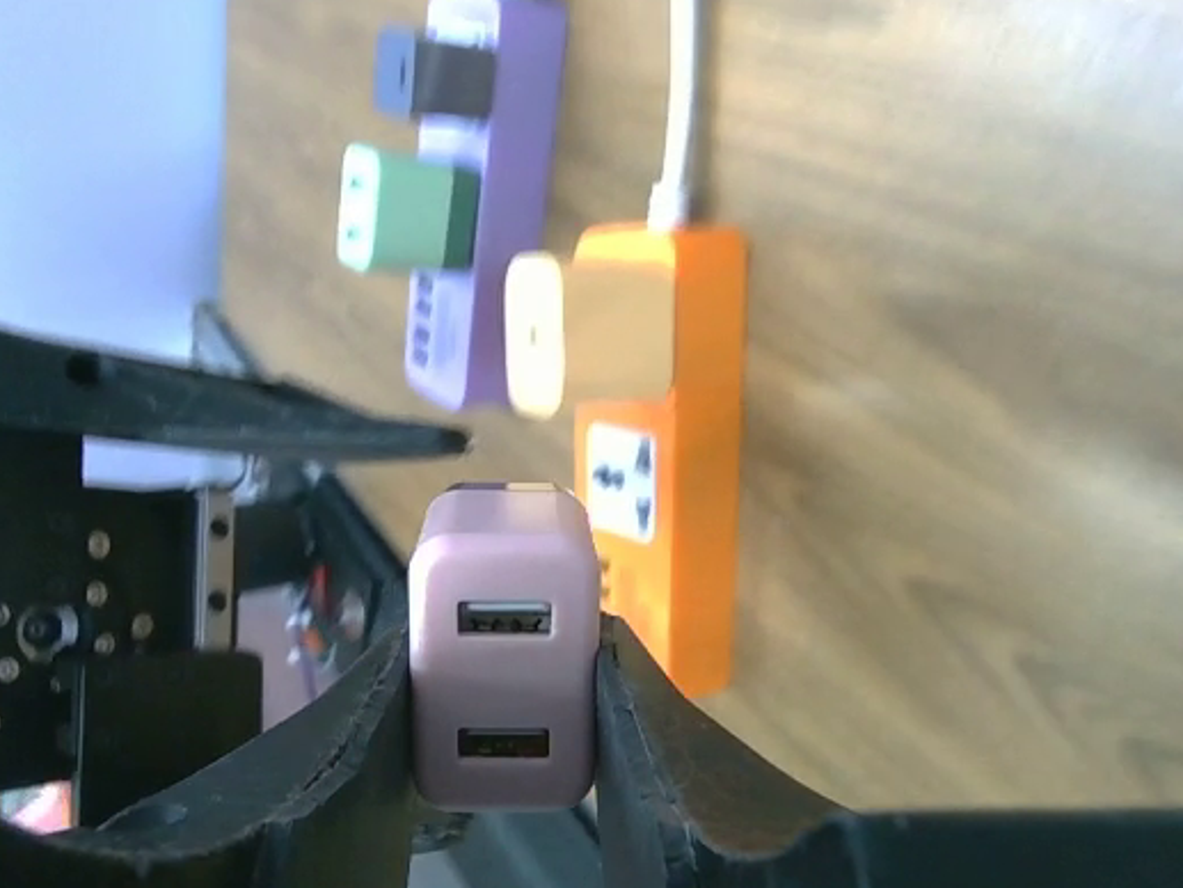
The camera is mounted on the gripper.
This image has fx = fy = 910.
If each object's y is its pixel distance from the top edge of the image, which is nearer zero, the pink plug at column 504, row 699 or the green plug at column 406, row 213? the green plug
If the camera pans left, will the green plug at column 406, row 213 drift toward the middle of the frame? yes
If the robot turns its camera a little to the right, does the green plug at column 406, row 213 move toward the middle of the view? no
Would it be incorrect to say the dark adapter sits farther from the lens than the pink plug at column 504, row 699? no
